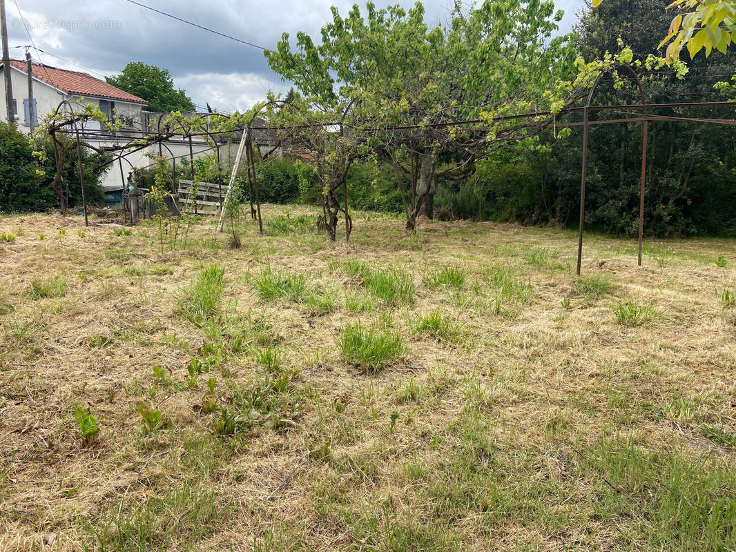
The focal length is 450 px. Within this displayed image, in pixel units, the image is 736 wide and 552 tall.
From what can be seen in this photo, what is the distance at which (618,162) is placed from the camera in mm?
11055

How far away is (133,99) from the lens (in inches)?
1144

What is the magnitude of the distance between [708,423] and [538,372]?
961 mm

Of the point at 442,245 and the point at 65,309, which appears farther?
the point at 442,245

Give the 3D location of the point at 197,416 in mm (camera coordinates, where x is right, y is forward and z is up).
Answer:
(-985, 2619, -810)

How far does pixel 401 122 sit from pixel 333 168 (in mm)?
1803

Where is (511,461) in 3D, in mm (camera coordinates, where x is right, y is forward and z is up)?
(697, 2211, -906)

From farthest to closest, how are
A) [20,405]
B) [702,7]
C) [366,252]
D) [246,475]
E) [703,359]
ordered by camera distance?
[366,252]
[703,359]
[20,405]
[246,475]
[702,7]

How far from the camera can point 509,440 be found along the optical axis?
2379 mm

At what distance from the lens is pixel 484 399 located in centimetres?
279

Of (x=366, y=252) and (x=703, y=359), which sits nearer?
(x=703, y=359)

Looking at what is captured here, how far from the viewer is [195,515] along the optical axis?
1.87 m

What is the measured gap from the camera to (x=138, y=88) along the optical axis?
42.1 metres

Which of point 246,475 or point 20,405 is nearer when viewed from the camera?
point 246,475

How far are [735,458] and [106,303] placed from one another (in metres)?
4.90

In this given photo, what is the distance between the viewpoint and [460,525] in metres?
1.84

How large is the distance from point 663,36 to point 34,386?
1273cm

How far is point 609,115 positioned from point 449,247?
563 centimetres

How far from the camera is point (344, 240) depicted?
28.5 feet

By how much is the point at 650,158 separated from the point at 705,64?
2203 millimetres

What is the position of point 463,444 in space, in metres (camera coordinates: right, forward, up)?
(0.49, 2.35, -0.87)

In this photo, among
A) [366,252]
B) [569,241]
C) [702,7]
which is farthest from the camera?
[569,241]

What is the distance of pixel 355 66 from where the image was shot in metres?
10.1
